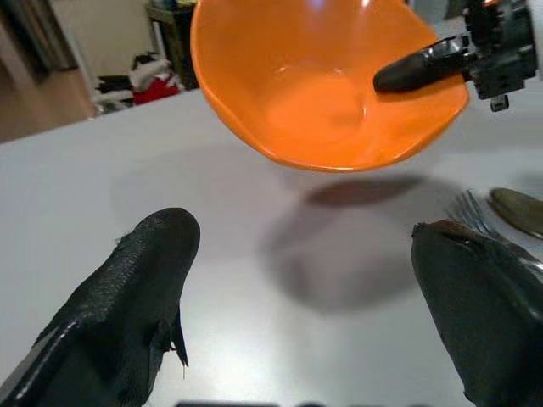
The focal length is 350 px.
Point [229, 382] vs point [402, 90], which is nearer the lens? Point [229, 382]
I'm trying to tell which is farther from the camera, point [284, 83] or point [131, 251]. Point [284, 83]
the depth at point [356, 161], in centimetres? 21.4 centimetres
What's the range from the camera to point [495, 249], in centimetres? 7.1 centimetres
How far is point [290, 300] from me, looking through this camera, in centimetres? 25.0 centimetres
